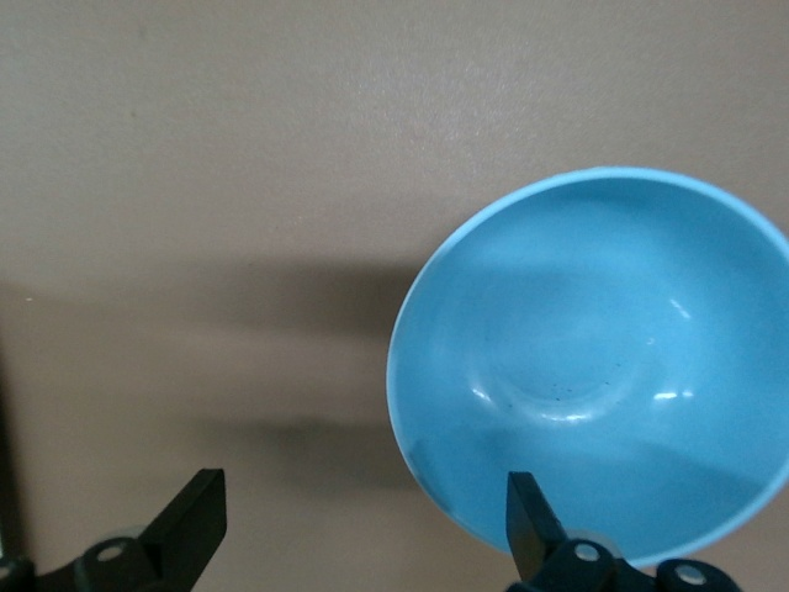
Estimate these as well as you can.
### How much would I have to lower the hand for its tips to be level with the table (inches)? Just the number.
2.1

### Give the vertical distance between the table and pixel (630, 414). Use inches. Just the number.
0.6

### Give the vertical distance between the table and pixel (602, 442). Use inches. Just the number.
0.7

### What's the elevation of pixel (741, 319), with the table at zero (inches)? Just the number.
1.3

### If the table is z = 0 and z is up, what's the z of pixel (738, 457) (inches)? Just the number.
1.7

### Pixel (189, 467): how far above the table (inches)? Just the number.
0.0

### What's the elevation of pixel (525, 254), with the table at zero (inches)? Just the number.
0.7

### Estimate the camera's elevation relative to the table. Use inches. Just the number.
7.8

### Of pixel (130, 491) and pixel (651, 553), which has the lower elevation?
pixel (130, 491)

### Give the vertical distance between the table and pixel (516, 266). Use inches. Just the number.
0.7

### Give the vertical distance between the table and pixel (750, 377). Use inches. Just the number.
1.4

